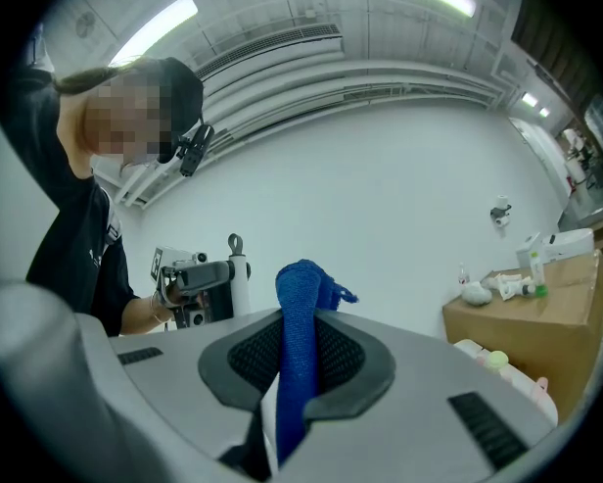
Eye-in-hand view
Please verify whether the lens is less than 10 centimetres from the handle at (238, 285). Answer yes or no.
No.
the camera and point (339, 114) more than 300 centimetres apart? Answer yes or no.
No.
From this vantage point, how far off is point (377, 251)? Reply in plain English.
Point (377, 251) sits about 87.6 centimetres away.
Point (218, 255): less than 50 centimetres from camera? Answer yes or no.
No.
